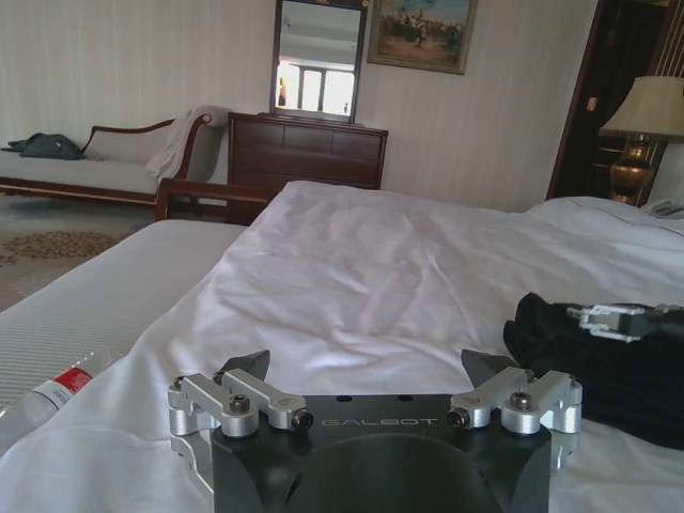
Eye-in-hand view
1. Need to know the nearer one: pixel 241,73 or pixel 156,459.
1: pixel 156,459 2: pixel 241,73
1
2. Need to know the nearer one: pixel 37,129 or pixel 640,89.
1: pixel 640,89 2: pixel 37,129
1
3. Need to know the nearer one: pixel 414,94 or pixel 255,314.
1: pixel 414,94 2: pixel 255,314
2
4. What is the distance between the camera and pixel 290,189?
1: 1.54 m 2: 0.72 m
1
